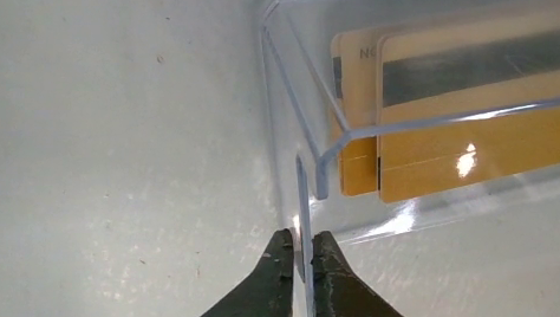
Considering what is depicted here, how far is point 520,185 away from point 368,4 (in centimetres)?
10.4

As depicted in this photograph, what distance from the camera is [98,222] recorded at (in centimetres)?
15.7

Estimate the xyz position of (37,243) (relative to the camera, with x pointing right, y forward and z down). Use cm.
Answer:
(-7.3, 15.6, 2.6)

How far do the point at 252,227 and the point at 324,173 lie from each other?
0.035m

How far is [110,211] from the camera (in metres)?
0.155

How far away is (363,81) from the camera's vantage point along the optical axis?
14.5 centimetres

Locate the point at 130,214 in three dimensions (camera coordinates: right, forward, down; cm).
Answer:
(-4.5, 15.8, 1.7)

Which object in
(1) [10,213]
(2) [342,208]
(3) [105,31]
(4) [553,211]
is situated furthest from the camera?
(4) [553,211]

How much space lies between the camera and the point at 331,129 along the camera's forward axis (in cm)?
15.0

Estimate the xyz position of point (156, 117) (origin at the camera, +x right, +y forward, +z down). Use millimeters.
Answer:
(-33, 141, -11)

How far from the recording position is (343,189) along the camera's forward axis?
6.43 inches

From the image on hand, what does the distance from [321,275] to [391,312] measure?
0.023 m

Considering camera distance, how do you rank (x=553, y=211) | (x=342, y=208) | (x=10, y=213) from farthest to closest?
1. (x=553, y=211)
2. (x=342, y=208)
3. (x=10, y=213)

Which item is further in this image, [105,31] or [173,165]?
[173,165]

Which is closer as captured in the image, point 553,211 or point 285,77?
point 285,77

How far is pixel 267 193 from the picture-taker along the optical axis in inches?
6.51

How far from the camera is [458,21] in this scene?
143 mm

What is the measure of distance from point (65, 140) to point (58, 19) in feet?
0.108

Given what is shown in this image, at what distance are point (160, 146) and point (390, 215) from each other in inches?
3.44

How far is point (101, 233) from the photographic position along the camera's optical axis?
160 millimetres

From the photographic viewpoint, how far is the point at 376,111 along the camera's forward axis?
0.150 m

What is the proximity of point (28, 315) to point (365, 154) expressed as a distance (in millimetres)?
124

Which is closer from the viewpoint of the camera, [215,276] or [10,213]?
[10,213]
